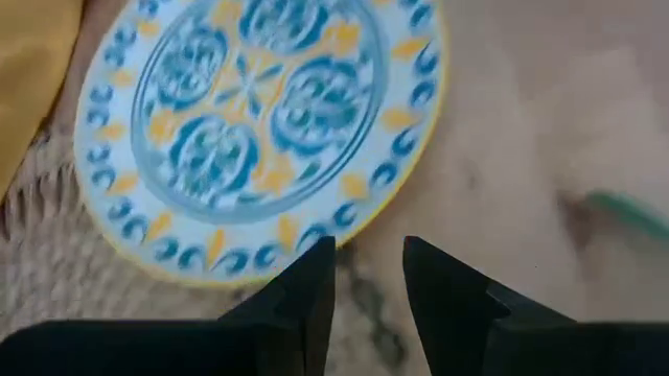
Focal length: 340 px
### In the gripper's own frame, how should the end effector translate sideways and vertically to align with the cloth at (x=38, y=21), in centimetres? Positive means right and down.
-22.6, -8.4

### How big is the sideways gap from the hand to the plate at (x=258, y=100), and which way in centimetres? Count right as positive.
-5.2

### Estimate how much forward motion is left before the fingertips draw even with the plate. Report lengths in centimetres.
9.1

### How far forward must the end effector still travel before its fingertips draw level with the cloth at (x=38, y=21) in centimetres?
17.5

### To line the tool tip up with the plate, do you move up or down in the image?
up

